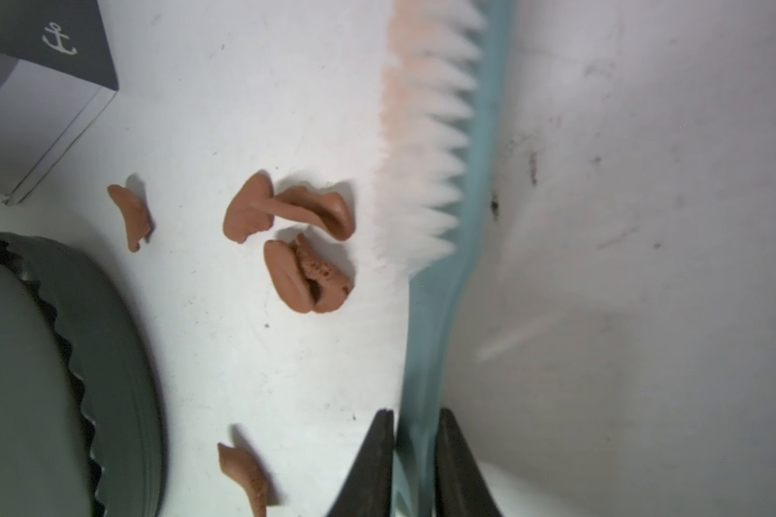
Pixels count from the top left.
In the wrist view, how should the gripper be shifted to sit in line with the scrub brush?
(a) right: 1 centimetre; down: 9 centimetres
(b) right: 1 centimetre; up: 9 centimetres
b
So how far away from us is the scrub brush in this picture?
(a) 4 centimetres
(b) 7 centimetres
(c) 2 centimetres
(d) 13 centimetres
b
